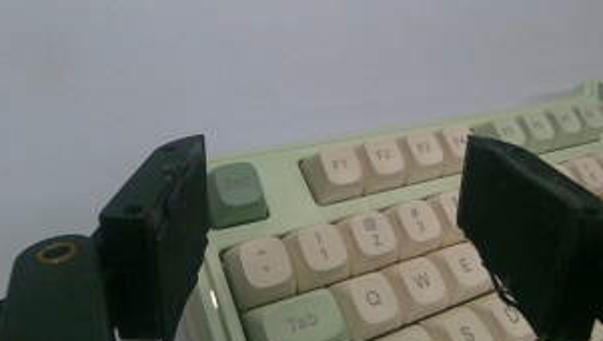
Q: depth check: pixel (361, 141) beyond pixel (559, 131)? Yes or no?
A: no
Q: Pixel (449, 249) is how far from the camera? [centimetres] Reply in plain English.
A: From the viewpoint of this photo, pixel (449, 249) is 14.7 cm away.
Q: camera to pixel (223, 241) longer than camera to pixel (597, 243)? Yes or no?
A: yes
